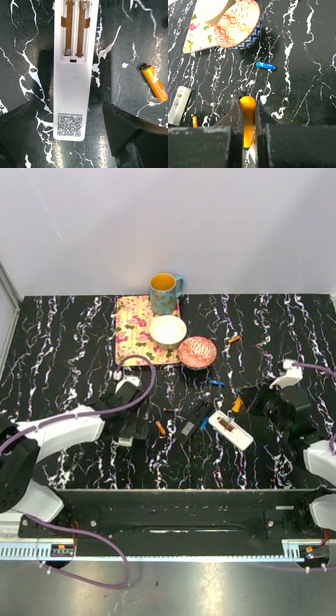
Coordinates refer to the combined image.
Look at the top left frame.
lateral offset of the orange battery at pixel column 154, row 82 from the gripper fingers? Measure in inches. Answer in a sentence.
Compared with the fingertips, the orange battery at pixel column 154, row 82 sits off to the side by 3.4 inches right.

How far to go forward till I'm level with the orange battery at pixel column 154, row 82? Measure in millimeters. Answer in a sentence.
Looking down the gripper's axis, the fingertips are behind the orange battery at pixel column 154, row 82 by 10 millimeters.

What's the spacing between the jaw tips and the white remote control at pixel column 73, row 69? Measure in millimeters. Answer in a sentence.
The distance separating the white remote control at pixel column 73, row 69 from the fingertips is 42 millimeters.

